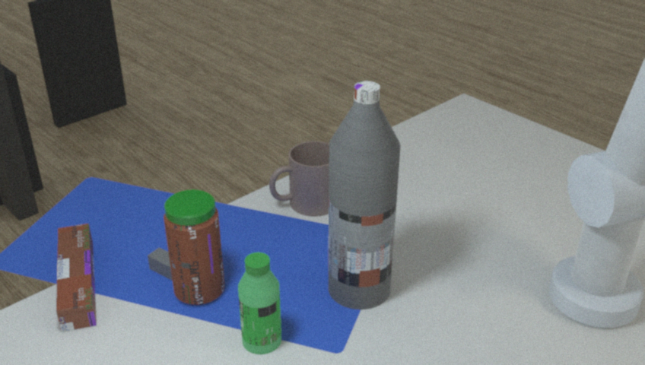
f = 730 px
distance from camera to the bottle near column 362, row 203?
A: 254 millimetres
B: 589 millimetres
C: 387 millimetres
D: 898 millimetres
D: 898 millimetres
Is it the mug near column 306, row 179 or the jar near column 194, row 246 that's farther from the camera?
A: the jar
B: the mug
B: the mug
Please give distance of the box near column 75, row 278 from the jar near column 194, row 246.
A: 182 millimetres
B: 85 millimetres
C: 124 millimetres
A: 182 millimetres
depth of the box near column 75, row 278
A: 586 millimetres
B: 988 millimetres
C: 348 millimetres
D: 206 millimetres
B: 988 millimetres
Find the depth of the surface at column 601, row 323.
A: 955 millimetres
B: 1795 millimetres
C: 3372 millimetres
A: 955 millimetres
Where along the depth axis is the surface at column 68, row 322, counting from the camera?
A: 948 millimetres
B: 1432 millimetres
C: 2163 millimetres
A: 948 millimetres
